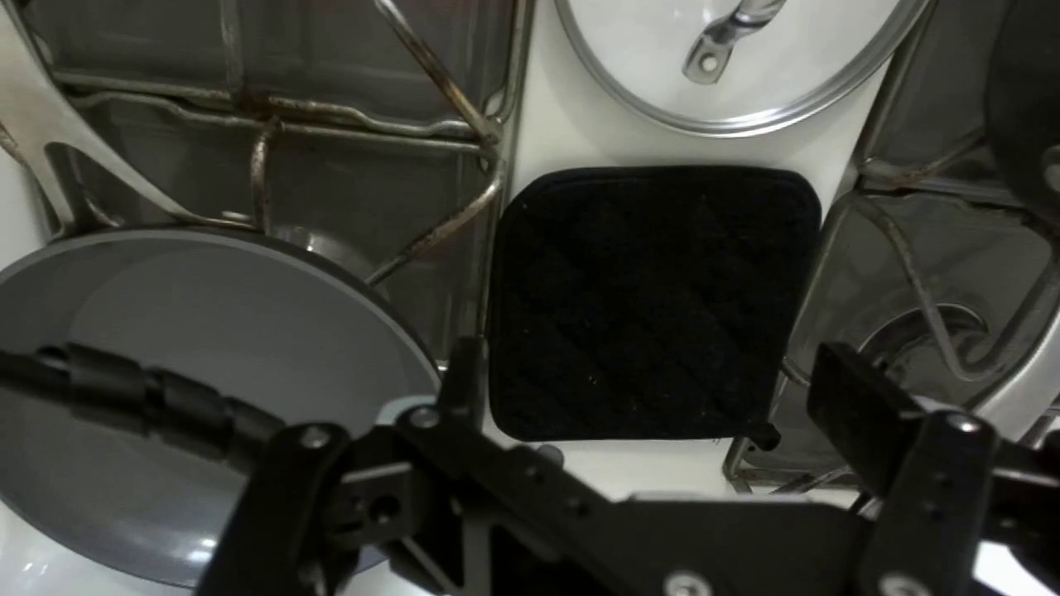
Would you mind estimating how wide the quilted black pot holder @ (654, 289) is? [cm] Approximately 16.9 centimeters
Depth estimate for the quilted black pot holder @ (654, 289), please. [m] Approximately 0.323 meters
